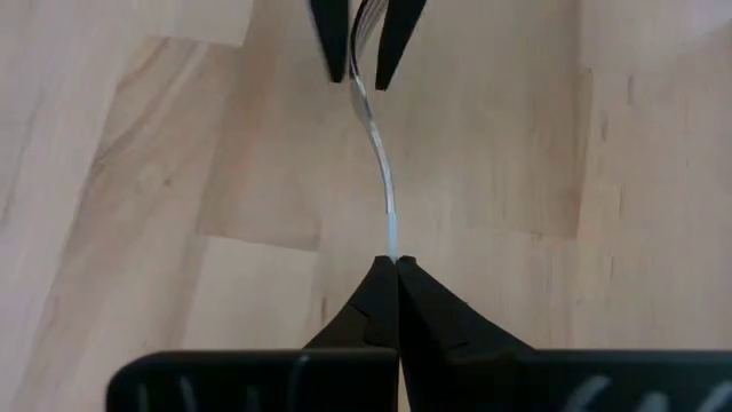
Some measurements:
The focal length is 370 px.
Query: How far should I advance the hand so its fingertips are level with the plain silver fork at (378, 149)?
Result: Around 45 millimetres.
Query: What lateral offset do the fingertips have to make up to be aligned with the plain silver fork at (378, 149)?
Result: Left: 5 millimetres.
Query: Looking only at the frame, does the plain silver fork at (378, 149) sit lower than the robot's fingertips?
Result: No.
